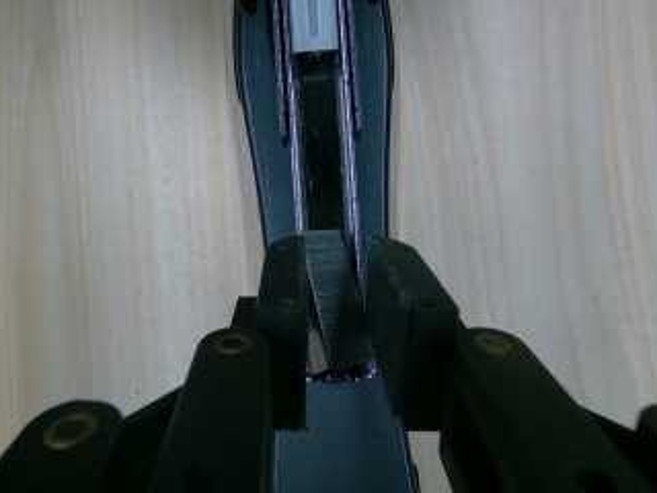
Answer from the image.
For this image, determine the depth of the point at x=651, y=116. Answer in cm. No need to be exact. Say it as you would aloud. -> sixteen centimetres
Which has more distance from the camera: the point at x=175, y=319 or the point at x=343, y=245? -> the point at x=175, y=319
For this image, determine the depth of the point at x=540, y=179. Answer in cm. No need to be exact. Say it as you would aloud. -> sixteen centimetres
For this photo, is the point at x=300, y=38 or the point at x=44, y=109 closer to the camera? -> the point at x=300, y=38
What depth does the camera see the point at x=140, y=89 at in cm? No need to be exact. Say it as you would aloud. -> sixteen centimetres
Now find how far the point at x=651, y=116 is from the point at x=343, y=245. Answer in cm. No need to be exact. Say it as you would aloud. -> thirteen centimetres
